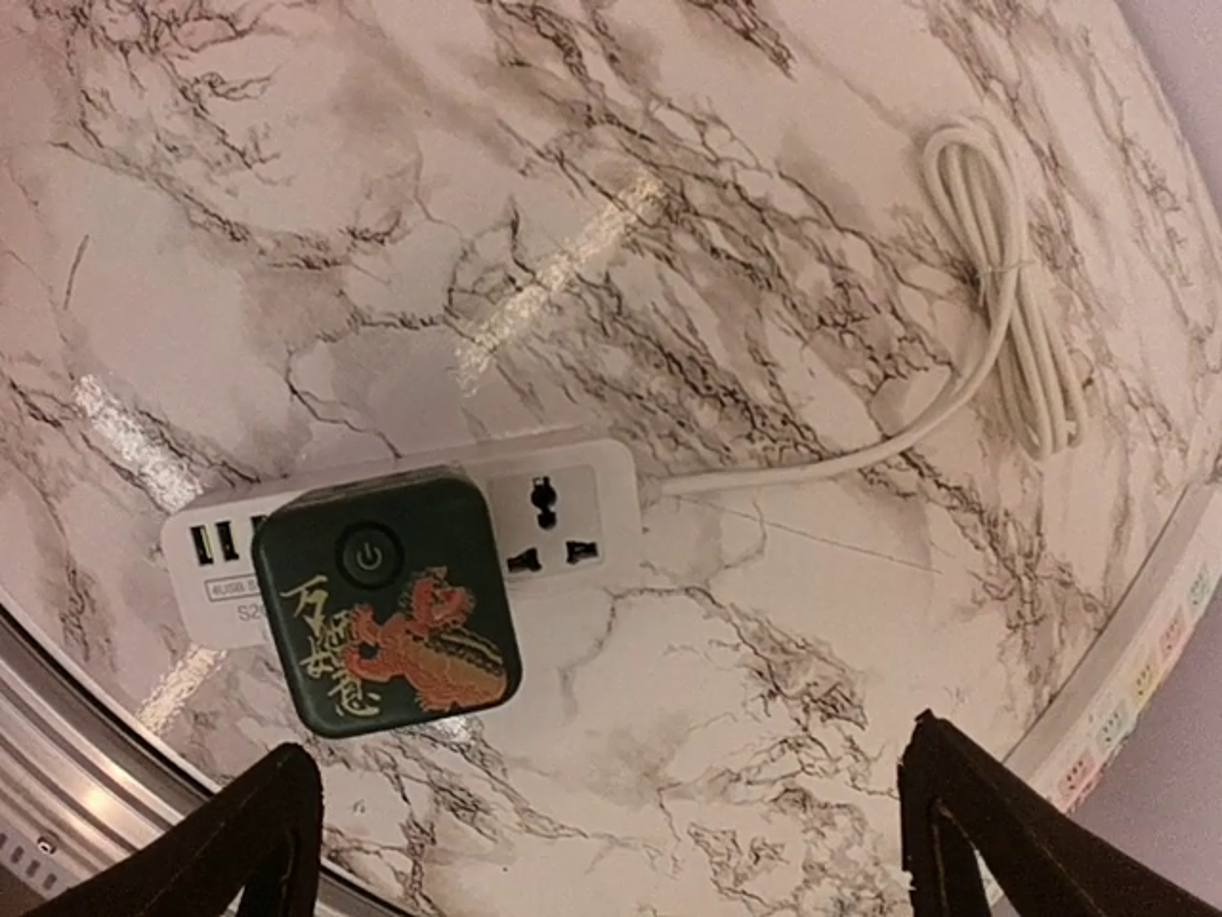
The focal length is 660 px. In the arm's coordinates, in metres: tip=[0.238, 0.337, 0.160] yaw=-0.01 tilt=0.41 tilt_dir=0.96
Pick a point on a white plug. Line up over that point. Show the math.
White plug: at (562, 497)
Going straight down, the gripper lands at: (509, 575)
Error right in the image ≈ 0.017 m
Error up in the image ≈ 0.025 m
Image right, in the arm's axes = (cos(yaw), sin(yaw)) = (cos(-0.01), sin(-0.01)) = (1.000, -0.010)
Image up, in the arm's axes = (-sin(yaw), cos(yaw)) = (0.010, 1.000)
Move = error right × image right + error up × image up = 0.017 × (1.000, -0.010) + 0.025 × (0.010, 1.000) = (0.017, 0.025) m
New position = tip + move = (0.238, 0.337) + (0.017, 0.025) = (0.255, 0.362) m
Distance to move = √(0.017² + 0.025²) = 0.030 m
Lined up before moving (within 0.02 m)? 0.030 ≥ 0.02, so no
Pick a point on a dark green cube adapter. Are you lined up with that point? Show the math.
Dark green cube adapter: at (379, 572)
Going straight down, the gripper lands at: (509, 575)
Error right in the image ≈ -0.036 m
Error up in the image ≈ 0.022 m
Image right, in the arm's axes = (cos(yaw), sin(yaw)) = (cos(-0.01), sin(-0.01)) = (1.000, -0.010)
Image up, in the arm's axes = (-sin(yaw), cos(yaw)) = (0.010, 1.000)
Move = error right × image right + error up × image up = -0.036 × (1.000, -0.010) + 0.022 × (0.010, 1.000) = (-0.036, 0.022) m
New position = tip + move = (0.238, 0.337) + (-0.036, 0.022) = (0.202, 0.359) m
Distance to move = √((-0.036)² + 0.022²) = 0.042 m
Lined up (within 0.02 m)? 0.042 ≥ 0.02, so no
